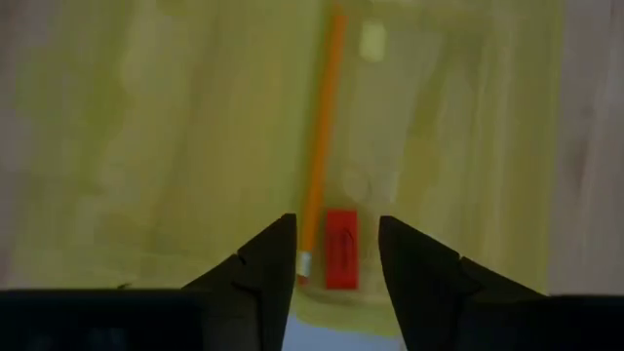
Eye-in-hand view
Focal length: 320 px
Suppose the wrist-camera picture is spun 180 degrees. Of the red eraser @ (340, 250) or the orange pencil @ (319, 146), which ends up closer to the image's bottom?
The orange pencil.
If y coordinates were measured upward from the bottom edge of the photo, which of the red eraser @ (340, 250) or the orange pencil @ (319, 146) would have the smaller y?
The red eraser.
